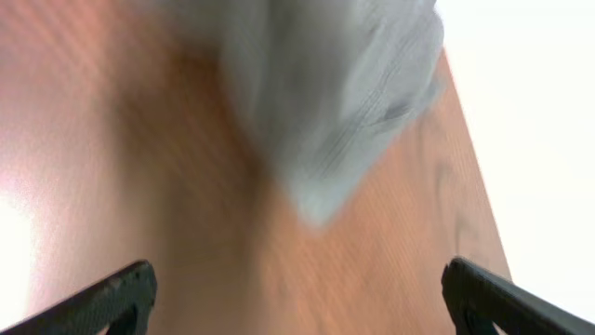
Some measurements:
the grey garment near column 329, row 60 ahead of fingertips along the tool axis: 17 centimeters
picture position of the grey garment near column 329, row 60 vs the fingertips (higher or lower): higher
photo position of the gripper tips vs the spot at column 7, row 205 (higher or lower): lower
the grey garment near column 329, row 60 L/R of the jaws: right
